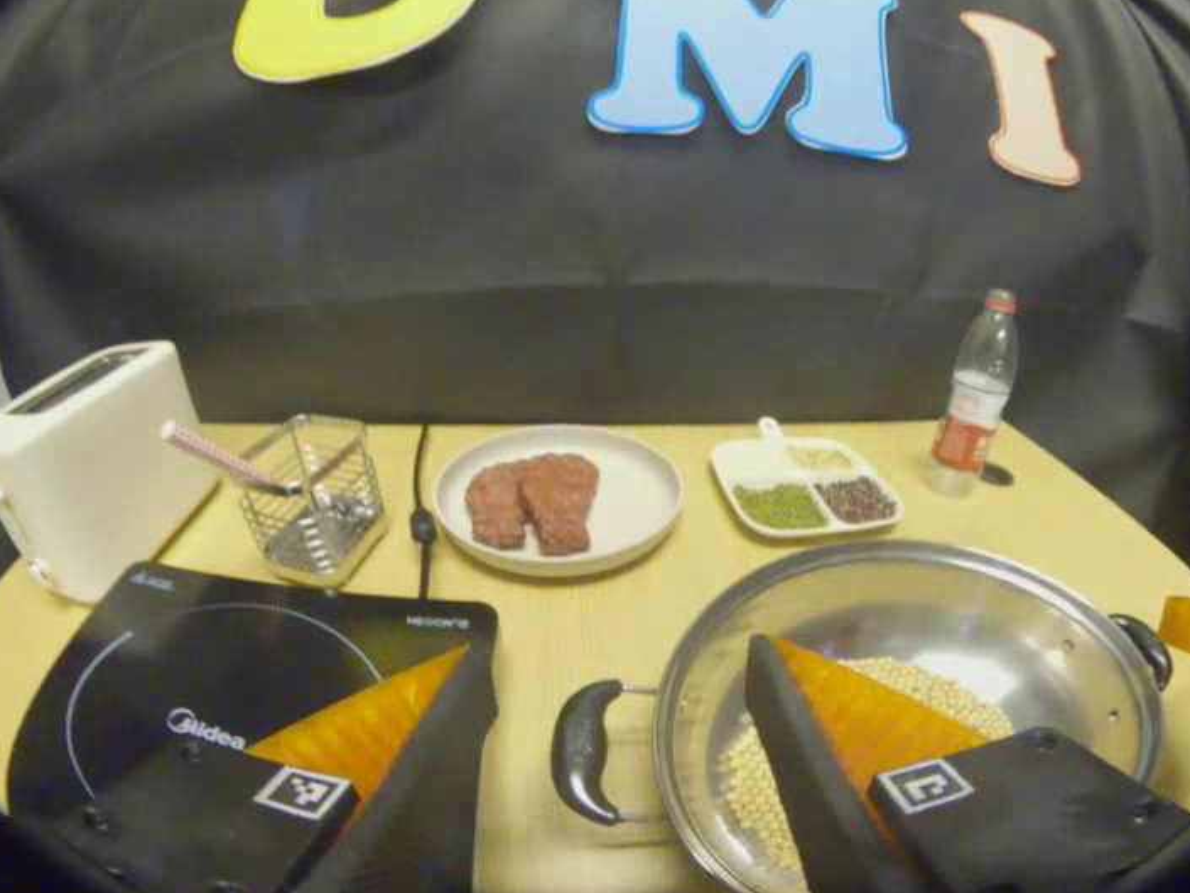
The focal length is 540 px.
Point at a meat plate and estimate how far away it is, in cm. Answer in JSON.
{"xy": [633, 514], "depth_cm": 45.9}
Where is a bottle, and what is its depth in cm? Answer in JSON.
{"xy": [986, 362], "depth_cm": 43.0}
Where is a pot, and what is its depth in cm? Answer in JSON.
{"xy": [941, 606], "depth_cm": 28.5}
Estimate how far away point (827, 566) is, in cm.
29.3
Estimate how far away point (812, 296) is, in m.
0.568
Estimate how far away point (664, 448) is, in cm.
58.2
